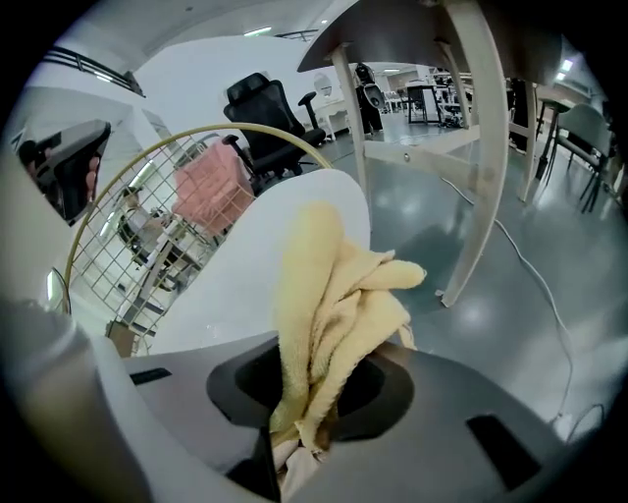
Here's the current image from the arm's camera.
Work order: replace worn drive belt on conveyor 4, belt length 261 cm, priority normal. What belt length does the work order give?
The work order gives a belt length of 261 cm.
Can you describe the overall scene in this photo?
A gripper holds a crumpled yellow cloth in front of a white surface, seen through a wide fisheye lens. Nearby are a gold-rimmed wire grid with a pink cloth on it and a table with pale legs. Behind them is a bright indoor workspace with a shiny grey floor, office chairs and other furniture.
How far from the point at (245, 201) is the cloth seen at (329, 314)? Tell me briefly.
Close to 1186 mm.
Length of the straight line joining the point at (310, 133) and the point at (434, 187)? Tell me briefly.
Approximately 920 mm.
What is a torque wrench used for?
A torque wrench is used to tighten a nut or bolt to a specific torque.
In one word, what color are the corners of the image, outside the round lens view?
Black
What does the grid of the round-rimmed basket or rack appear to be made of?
Metal wire
The cloth seen at (329, 314) or the point at (310, 133), farther from camera? Tell me briefly.
The point at (310, 133), I'd say.
